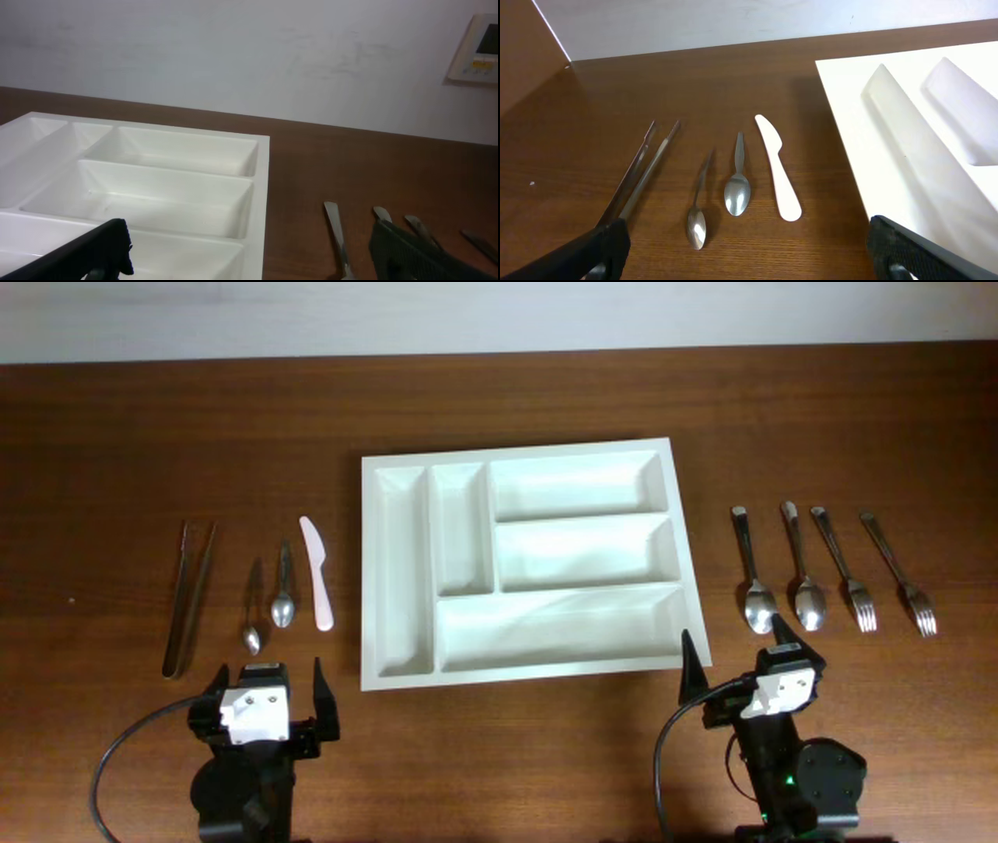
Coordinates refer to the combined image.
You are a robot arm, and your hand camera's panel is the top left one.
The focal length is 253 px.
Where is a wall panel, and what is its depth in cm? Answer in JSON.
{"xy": [475, 47], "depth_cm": 48.7}
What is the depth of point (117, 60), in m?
0.618
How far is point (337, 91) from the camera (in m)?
0.577
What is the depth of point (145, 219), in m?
0.314
